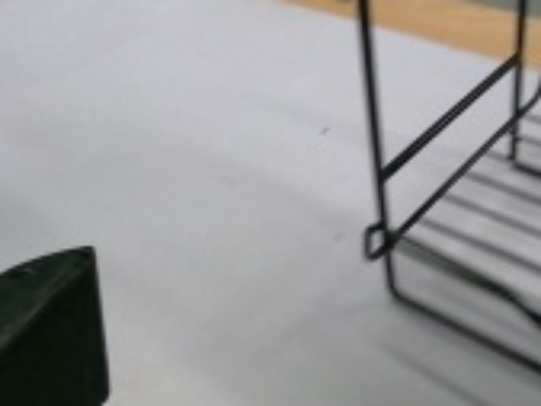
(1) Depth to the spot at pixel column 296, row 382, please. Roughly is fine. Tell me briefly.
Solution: The camera is 27 cm from the spot at pixel column 296, row 382.
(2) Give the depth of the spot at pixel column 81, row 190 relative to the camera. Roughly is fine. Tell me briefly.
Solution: 39 cm.
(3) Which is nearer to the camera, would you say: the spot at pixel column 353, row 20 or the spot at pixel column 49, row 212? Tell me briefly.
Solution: I'd say the spot at pixel column 49, row 212.
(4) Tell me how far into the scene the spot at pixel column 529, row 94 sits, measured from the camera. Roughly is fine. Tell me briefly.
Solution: Looks like 39 cm.
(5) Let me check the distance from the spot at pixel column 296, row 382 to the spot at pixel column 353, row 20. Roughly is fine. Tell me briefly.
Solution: That's roughly 30 cm.
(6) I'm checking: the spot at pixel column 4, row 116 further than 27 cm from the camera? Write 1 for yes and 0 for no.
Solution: 1
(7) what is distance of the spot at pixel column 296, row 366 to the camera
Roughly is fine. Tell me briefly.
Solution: Approximately 27 cm.
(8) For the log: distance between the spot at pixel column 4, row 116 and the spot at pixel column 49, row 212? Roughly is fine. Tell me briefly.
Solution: I'd say 12 cm.
